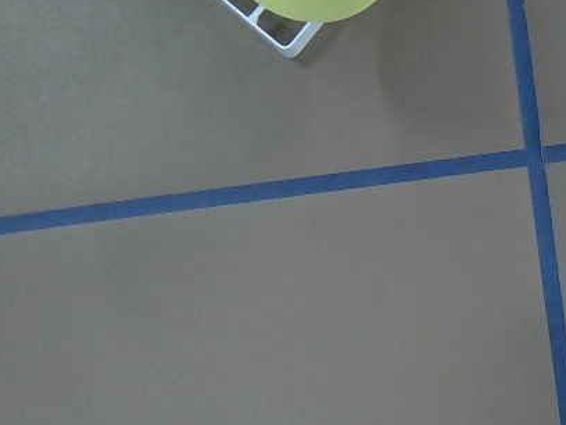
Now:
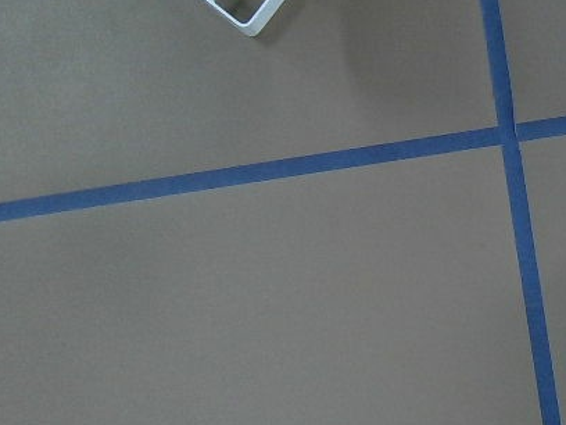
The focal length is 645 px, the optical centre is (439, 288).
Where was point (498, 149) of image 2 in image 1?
[524, 170]
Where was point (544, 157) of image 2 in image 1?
out of view
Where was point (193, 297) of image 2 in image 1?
[227, 307]
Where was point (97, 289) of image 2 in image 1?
[135, 296]
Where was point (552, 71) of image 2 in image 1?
out of view
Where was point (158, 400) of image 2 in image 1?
[190, 405]
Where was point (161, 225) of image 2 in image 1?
[198, 236]
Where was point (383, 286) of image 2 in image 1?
[411, 300]
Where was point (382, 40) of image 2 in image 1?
[415, 65]
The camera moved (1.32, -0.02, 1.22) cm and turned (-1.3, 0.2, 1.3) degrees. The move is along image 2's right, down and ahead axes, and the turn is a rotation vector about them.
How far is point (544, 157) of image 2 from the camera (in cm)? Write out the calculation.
Match in image 1: out of view, so can't triangulate
Depth by eye ≈ 34.9 cm
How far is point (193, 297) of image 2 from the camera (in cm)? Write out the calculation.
Match in image 1: (227, 307)
Lens distortion: small
Corrected for the turn = (227, 307) rotated by (1.3, -0.2, -1.3) degrees = (225, 297)
Parallax in x = 225 - 193 = 32 px
Pixels from centre = 225 - 439 = -214 px
Depth = (focal length · move right - pixels from centre · move ahead) / parallax = (645 · 1.32 - (-214) · 1.22) / 32 = (851.4 - (-261.08)) / 32 = 1112.48 / 32 = 34.8 cm
